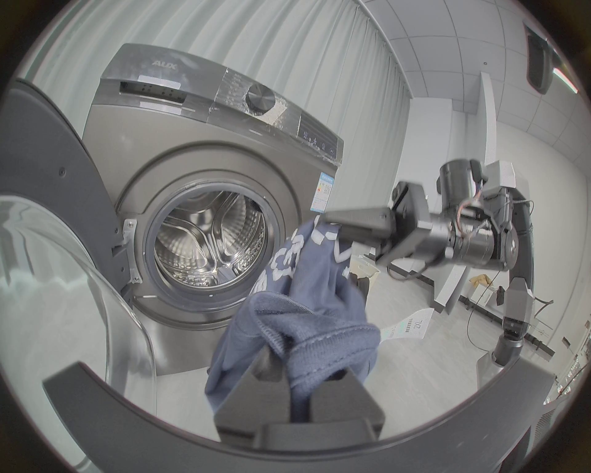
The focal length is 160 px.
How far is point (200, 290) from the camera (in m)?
0.395
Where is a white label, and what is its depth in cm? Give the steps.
Location: (325, 183)
Edge pixels: (316, 211), (328, 175)
Apparent span = √((328 - 316)² + (211 - 175)²) = 38 px
Physical span ≈ 11.6 cm
Distance = focal length × physical span / apparent span = 160 × 11.6 / 38 = 48.8 cm
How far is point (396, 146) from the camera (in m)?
1.835
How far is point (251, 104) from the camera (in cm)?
23.9
